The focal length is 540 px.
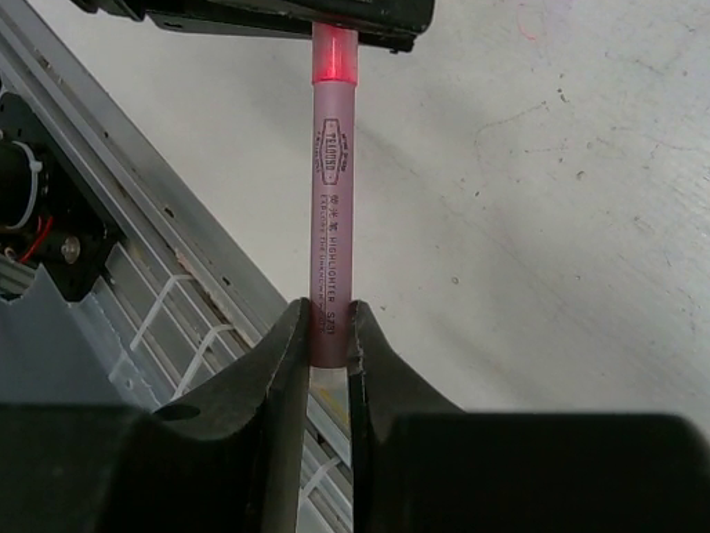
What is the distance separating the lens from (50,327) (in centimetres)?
40.4

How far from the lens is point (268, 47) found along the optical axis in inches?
11.74

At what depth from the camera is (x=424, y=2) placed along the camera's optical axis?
5.17 inches

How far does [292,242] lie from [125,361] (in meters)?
0.157

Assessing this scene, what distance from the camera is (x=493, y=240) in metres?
0.227

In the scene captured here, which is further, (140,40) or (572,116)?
(140,40)

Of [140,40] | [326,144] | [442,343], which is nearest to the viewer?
[326,144]

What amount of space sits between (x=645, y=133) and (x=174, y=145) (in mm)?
262

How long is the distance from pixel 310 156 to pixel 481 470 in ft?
0.848

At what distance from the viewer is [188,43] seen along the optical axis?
33.4 cm

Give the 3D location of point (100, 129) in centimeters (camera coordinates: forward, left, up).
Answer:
(39.5, 18.8, 10.1)

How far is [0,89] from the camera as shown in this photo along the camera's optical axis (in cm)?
45.4

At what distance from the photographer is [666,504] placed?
0.104ft

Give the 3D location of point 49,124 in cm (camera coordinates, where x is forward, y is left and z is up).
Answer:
(41.9, 24.0, 11.1)

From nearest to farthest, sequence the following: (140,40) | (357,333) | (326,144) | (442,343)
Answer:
(357,333) < (326,144) < (442,343) < (140,40)

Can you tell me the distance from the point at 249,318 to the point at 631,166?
20.7cm

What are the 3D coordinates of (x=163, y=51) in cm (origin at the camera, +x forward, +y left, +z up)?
(34.6, 12.4, 14.0)

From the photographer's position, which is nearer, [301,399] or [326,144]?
[301,399]

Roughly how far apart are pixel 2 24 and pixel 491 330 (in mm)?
531

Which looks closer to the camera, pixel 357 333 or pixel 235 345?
pixel 357 333

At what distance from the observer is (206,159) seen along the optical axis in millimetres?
321

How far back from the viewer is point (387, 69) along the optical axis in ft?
0.845

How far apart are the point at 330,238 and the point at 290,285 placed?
0.146 meters
